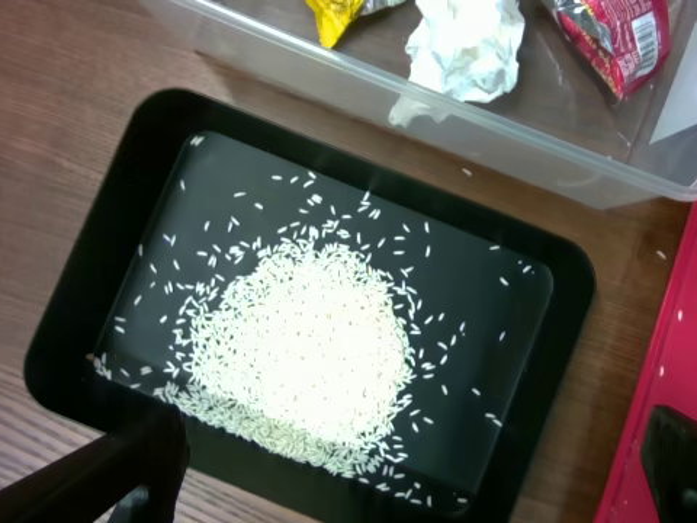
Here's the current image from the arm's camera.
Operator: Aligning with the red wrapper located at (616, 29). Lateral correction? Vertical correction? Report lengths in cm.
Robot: right 10.7 centimetres, up 7.4 centimetres
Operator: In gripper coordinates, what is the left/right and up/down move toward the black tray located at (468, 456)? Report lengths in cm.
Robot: right 3.0 centimetres, down 15.8 centimetres
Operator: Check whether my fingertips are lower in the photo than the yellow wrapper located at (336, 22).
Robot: yes
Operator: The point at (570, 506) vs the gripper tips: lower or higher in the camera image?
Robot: lower
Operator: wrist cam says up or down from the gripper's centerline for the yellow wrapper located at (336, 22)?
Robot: up
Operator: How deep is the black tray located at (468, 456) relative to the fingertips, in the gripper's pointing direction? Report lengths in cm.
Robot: about 13.3 centimetres
